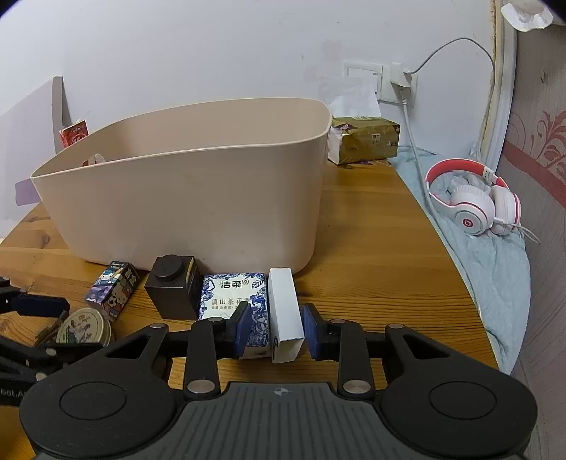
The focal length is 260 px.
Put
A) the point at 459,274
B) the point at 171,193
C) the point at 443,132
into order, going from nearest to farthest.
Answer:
the point at 171,193 < the point at 459,274 < the point at 443,132

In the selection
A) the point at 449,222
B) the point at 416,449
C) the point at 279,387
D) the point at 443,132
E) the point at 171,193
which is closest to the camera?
the point at 416,449

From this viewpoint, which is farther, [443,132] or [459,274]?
[443,132]

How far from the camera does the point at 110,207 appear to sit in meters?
0.167

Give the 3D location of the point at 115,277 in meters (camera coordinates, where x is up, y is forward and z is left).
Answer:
(-0.025, 0.196, 0.142)

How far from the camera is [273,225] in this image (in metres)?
0.172

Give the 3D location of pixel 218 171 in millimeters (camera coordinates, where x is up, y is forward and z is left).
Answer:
(44, 144, 35)

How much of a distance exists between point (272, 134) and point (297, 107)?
0.048 metres

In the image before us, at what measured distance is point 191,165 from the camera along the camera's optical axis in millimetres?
140

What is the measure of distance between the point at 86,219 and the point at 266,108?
9.43 inches

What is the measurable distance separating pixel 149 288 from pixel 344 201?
0.245 meters

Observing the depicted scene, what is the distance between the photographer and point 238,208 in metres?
0.162

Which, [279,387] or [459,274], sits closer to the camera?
[279,387]

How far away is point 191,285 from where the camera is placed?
0.589 ft

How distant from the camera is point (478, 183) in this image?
0.424 m

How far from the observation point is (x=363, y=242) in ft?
0.849

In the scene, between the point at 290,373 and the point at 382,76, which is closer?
the point at 290,373

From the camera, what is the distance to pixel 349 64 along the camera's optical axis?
0.458 m

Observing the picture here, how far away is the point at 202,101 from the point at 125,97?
0.755 feet

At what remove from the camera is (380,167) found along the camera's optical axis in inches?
15.94

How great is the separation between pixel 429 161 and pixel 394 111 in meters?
0.143

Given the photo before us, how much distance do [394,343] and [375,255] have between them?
0.176m

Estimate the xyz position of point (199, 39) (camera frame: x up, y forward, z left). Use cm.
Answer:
(47.4, 43.6, 18.3)
